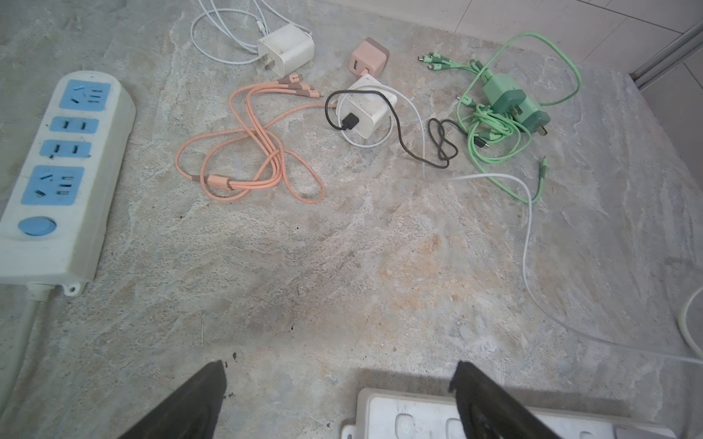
Question: If the picture were mirrored top-to-bottom, would the white charger at pixel x=286, y=49 then sit nearer the top edge than the white-and-blue strip at pixel x=57, y=171?
Answer: No.

Question: From the viewpoint of someone looking back toward the camera, is the white charger at pixel x=286, y=49 left of the white-and-blue strip at pixel x=57, y=171?
Answer: Yes.

Question: If the picture loses rows of pixels from its bottom, does the white charger at pixel x=286, y=49 outlast the white-and-blue strip at pixel x=57, y=171?
Answer: Yes.

Question: Tap the white-and-blue strip at pixel x=57, y=171 on its right side, camera view. Does the white-and-blue strip at pixel x=57, y=171 end up farther or closer, relative to the white charger at pixel x=286, y=49?
Answer: Farther.

